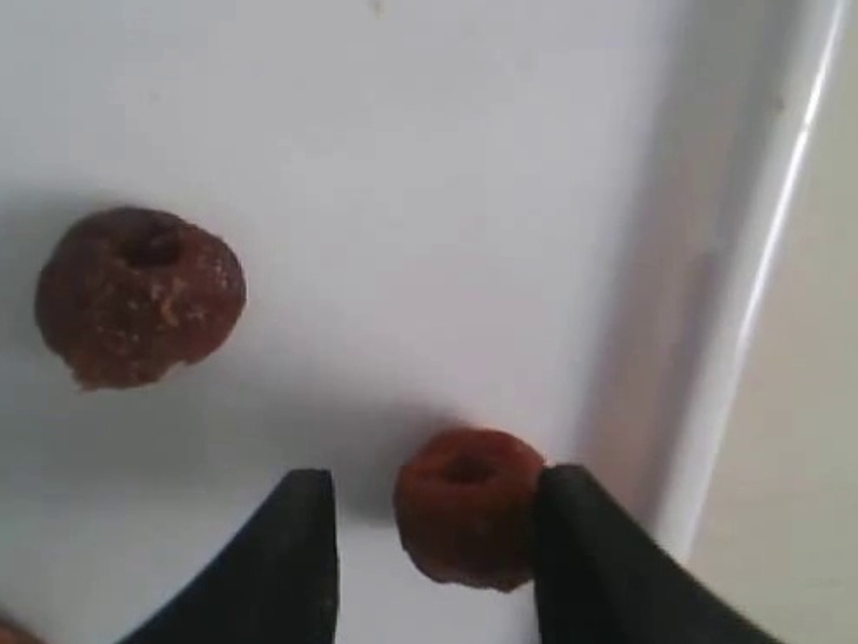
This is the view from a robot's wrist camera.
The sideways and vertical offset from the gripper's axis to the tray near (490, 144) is 1 centimetre right and 5 centimetres up.
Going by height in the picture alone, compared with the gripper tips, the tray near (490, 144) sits higher.
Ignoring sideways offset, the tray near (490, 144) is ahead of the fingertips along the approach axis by 3 centimetres.
